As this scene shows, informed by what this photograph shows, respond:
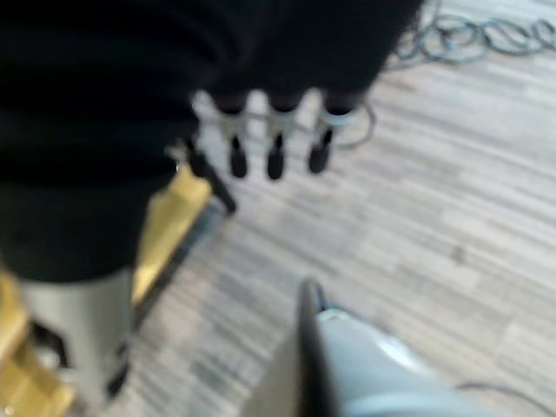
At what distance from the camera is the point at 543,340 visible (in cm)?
50.5

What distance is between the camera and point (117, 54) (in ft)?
0.161

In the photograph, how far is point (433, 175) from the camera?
0.643 m

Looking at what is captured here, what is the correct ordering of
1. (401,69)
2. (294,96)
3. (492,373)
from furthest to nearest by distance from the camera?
1. (401,69)
2. (492,373)
3. (294,96)

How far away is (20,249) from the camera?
62mm

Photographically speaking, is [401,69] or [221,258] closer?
[221,258]

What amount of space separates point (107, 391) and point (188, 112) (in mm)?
87

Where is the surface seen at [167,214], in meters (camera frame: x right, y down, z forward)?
(-0.206, -0.016, 0.578)

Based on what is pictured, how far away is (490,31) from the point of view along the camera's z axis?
2.533 ft

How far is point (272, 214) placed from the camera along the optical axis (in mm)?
654

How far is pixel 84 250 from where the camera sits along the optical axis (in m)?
0.067

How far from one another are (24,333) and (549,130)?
1098 mm

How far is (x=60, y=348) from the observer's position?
0.075m

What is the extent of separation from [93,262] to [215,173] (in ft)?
1.619

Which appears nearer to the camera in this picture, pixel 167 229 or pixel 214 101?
pixel 214 101

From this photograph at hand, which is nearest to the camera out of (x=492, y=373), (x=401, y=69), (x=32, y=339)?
(x=32, y=339)

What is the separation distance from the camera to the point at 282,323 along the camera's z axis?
566 millimetres

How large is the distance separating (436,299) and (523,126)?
0.493 metres

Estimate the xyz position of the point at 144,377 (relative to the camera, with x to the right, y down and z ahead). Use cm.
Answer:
(-24.9, 32.2, 57.1)

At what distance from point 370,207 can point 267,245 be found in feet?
0.832

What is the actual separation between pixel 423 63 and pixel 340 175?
416mm

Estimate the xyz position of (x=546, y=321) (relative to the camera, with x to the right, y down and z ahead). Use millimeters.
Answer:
(536, 190, 516)
